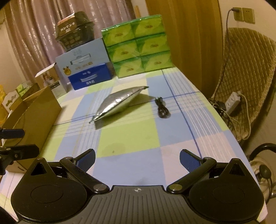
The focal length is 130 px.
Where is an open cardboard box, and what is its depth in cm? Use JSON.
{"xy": [36, 111], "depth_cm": 34.5}
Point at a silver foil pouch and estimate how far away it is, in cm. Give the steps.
Location: (119, 102)
Endpoints: (96, 111), (148, 87)
Apparent size = √((148 - 96)² + (111 - 87)²) = 57 px
True size ≈ 16.4 cm
Distance from the camera = focal length · true size / apparent size = 130 · 16.4 / 57 = 37.4 cm
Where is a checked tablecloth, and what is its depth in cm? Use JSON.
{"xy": [131, 137], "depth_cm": 29.7}
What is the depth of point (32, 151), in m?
0.124
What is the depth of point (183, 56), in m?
0.710
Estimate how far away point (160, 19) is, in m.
0.396
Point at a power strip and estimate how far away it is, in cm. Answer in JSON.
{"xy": [233, 101], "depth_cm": 56.1}
